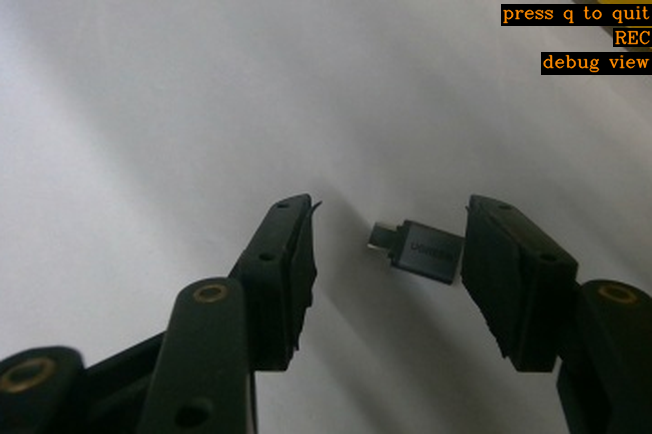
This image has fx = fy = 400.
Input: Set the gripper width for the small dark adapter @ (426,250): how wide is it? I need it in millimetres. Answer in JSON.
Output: {"estimate_mm": 14}
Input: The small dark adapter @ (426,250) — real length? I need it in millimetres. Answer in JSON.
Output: {"estimate_mm": 27}
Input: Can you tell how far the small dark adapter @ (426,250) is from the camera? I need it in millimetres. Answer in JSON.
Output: {"estimate_mm": 114}
